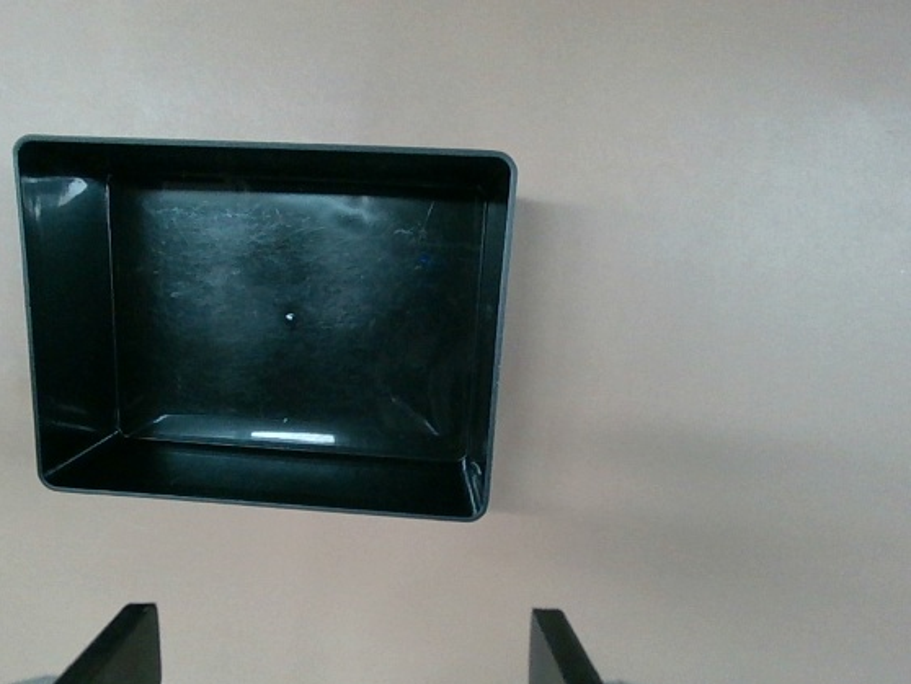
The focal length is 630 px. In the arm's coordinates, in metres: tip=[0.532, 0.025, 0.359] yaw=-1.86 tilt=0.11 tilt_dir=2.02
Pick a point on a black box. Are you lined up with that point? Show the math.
Black box: pixel (71, 294)
Going straight down, the gripper lands at: (410, 385)
Gap right in the picture ≈ -0.244 m
Gap up in the picture ≈ 0.078 m
Picture right, in the arm's axes = (cos(yaw), sin(yaw)) = (cos(-1.86), sin(-1.86)) = (-0.285, -0.958)
Picture up, in the arm's axes = (-sin(yaw), cos(yaw)) = (0.958, -0.285)
Move = gap right × picture right + gap up × picture up = -0.244 × (-0.285, -0.958) + 0.078 × (0.958, -0.285) = (0.144, 0.212) m
Target = tip + move = (0.532, 0.025) + (0.144, 0.212) = (0.676, 0.237) m
Distance to move = √(0.144² + 0.212²) = 0.256 m
Lined up (within 0.02 m)? 0.256 ≥ 0.02, so no
